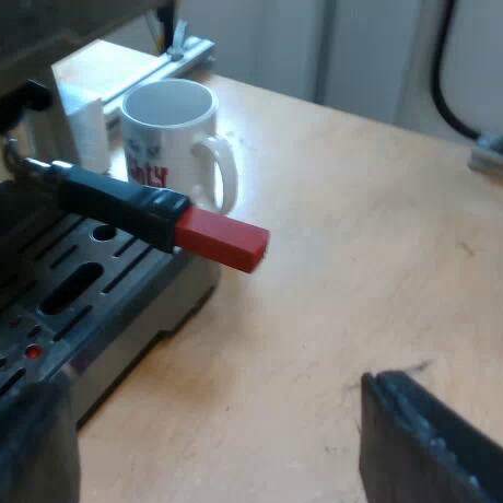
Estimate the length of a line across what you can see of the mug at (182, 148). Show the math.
Actual size ≈ 8.9 cm
Edges: (126, 156), (228, 142)
Apparent size = √((228 − 126)² + (156 − 142)²) = 103 px
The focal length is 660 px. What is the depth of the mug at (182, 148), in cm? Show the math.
Depth = focal length × actual size / apparent size = 660 × 8.9 / 103 = 57.0 cm
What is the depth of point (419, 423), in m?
0.094
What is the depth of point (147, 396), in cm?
44.9
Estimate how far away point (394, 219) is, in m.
0.581
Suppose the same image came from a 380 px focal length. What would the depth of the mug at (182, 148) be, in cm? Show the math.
Depth = focal length × actual size / apparent size = 380 × 8.9 / 103 = 32.8 cm
